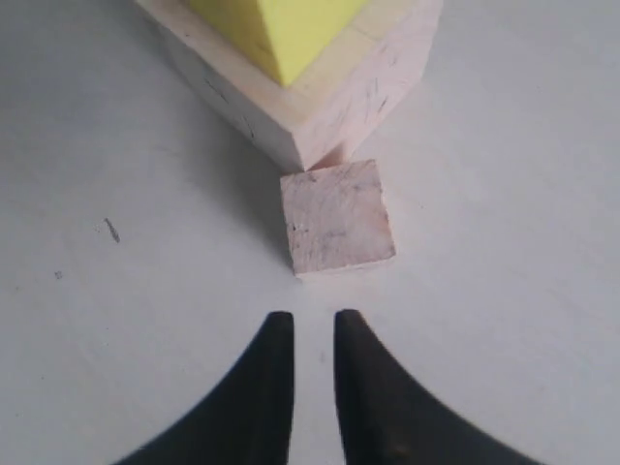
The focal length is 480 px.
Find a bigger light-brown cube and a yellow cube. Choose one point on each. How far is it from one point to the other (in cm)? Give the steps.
Bigger light-brown cube: at (336, 218), depth ≈ 17.8 cm
Yellow cube: at (281, 34), depth ≈ 12.4 cm
Offset across the image ≈ 5.1 cm
Depth offset = 17.8 − 12.4 = 5.4 cm
Straight-line distance = √(offset across the image² + depth offset²) = √(5.1² + 5.4²) = 7.4 cm
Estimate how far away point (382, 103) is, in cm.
20.3
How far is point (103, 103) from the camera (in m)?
0.246
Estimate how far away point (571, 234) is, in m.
0.209
